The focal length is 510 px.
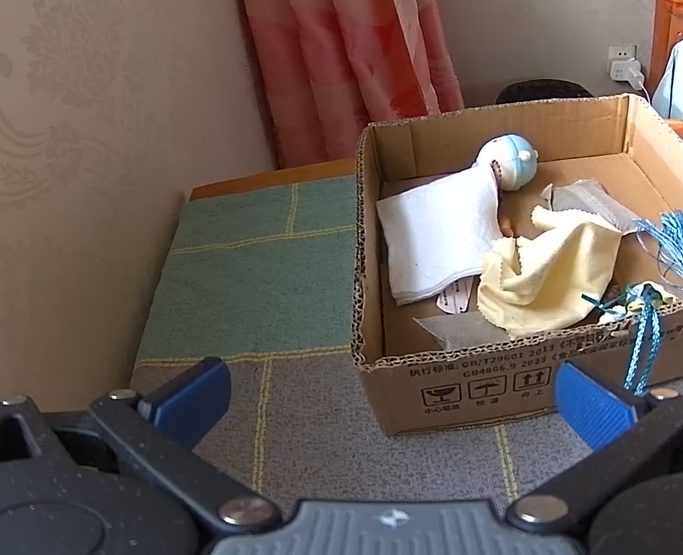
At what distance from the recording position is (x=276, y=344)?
1.169 ft

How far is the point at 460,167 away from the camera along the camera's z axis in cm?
43.1

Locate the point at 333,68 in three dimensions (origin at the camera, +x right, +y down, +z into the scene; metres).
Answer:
(-0.018, -0.343, 0.782)

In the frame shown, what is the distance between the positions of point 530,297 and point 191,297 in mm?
267

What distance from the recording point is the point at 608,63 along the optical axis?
1.125 m

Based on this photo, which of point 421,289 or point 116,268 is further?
point 116,268

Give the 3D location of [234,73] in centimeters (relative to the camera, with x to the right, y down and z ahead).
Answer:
(-16.8, -30.7, 71.2)

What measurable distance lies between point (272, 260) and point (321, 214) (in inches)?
2.61

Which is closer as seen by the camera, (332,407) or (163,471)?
(163,471)

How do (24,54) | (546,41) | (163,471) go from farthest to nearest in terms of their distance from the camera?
1. (546,41)
2. (24,54)
3. (163,471)

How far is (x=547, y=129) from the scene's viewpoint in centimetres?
40.0

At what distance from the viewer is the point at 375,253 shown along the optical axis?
1.119 feet

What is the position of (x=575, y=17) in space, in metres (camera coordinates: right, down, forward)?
(0.582, -0.654, 1.047)

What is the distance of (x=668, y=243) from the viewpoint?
30.6 centimetres

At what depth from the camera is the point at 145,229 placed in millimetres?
442

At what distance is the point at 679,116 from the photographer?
36.23 inches

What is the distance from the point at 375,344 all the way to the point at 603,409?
0.624 ft

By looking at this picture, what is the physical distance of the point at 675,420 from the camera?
7.3 cm

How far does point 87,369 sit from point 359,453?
0.204 metres

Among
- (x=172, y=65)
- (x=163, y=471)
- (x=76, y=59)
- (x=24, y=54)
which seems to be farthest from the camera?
(x=172, y=65)

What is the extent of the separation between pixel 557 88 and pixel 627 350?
1.115 meters

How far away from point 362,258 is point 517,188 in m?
0.172

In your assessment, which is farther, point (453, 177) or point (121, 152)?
point (121, 152)
